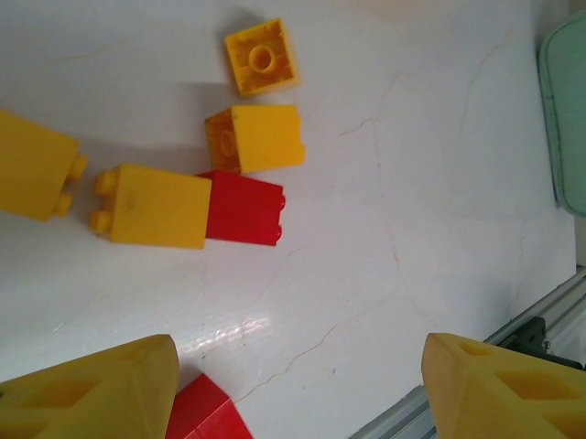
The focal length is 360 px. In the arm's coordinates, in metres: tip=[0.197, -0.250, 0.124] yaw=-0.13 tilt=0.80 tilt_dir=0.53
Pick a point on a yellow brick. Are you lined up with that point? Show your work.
Yellow brick: pixel (39, 157)
Spot straight below the gripper: (162, 292)
Error right in the picture ~ -0.051 m
Error up in the picture ~ 0.057 m
Picture right, in the arm's axes = (cos(yaw), sin(yaw)) = (cos(-0.13), sin(-0.13)) = (0.992, -0.130)
Picture up, in the arm's axes = (-sin(yaw), cos(yaw)) = (0.130, 0.992)
Move = error right * picture right + error up * picture up = -0.051 * (0.992, -0.130) + 0.057 * (0.130, 0.992) = (-0.043, 0.063) m
New position = tip + move = (0.197, -0.250) + (-0.043, 0.063) = (0.154, -0.187) m
Distance to move = sqrt((-0.043)**2 + 0.063**2) = 0.076 m
Lined up (within 0.02 m)? 0.076 >= 0.02, so no
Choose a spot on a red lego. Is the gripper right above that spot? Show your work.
Red lego: pixel (247, 205)
Spot straight below the gripper: (162, 292)
Error right in the picture ~ 0.031 m
Error up in the picture ~ 0.042 m
Picture right, in the arm's axes = (cos(yaw), sin(yaw)) = (cos(-0.13), sin(-0.13)) = (0.992, -0.130)
Picture up, in the arm's axes = (-sin(yaw), cos(yaw)) = (0.130, 0.992)
Move = error right * picture right + error up * picture up = 0.031 * (0.992, -0.130) + 0.042 * (0.130, 0.992) = (0.036, 0.038) m
New position = tip + move = (0.197, -0.250) + (0.036, 0.038) = (0.233, -0.212) m
Distance to move = sqrt(0.036**2 + 0.038**2) = 0.052 m
Lined up (within 0.02 m)? 0.052 >= 0.02, so no
